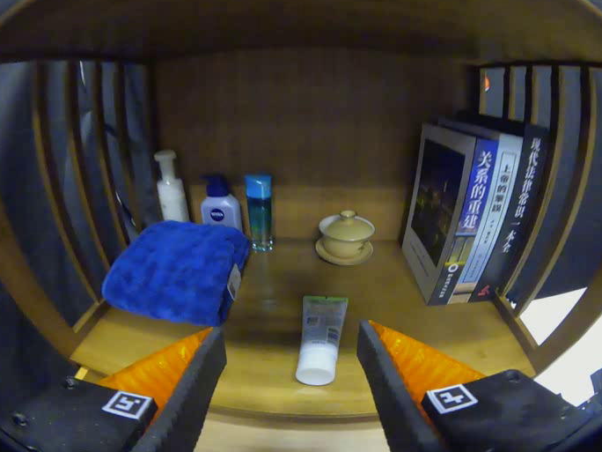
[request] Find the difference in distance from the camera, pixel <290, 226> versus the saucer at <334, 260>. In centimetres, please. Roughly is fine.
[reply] 8 cm.
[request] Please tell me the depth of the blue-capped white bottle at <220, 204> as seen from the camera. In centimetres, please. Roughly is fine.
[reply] 45 cm.
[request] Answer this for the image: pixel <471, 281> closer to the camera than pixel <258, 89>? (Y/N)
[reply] Y.
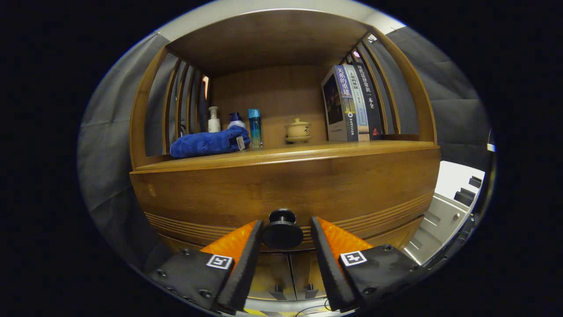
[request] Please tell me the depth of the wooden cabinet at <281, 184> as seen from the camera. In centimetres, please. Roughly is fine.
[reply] 15 cm.
